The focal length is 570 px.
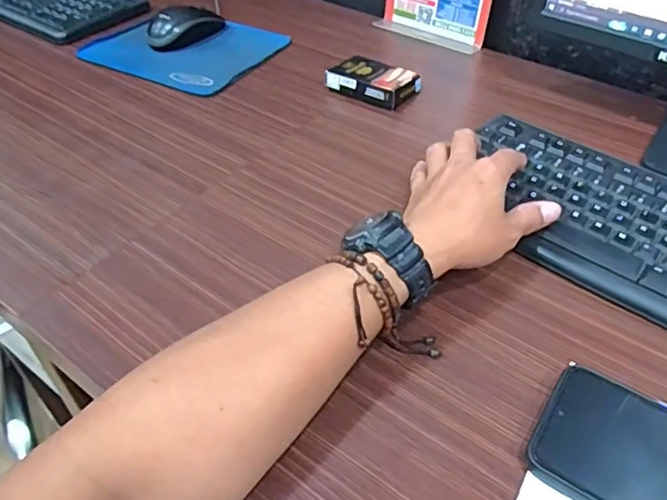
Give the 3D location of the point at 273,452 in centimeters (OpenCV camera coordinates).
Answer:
(-3.3, 11.2, 31.9)

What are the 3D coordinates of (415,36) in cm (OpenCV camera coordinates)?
(11.3, -29.4, 76.5)

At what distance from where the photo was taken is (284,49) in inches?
28.33

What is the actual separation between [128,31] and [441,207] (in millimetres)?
572

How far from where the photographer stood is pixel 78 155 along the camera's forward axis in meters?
0.56

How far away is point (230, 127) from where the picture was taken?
1.930 ft

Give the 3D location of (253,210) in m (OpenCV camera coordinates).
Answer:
(-0.071, -0.036, 0.502)

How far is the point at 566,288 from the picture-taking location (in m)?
0.42

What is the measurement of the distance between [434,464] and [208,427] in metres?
0.13

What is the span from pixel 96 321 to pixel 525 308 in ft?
1.00

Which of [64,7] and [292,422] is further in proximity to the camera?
[64,7]

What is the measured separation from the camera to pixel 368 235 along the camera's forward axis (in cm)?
35.6

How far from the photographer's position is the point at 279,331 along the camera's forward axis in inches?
12.44

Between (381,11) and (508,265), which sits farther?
(381,11)

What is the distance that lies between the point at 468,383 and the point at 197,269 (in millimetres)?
223

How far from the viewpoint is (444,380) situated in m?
0.37

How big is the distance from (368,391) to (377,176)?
231 mm

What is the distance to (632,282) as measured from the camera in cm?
40.8

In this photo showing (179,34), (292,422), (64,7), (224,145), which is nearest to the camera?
(292,422)

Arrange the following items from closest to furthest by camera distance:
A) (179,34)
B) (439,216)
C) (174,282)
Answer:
(439,216) → (174,282) → (179,34)

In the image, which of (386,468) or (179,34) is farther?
(179,34)

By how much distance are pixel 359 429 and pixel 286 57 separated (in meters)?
0.51

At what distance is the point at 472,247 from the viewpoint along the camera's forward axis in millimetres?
379
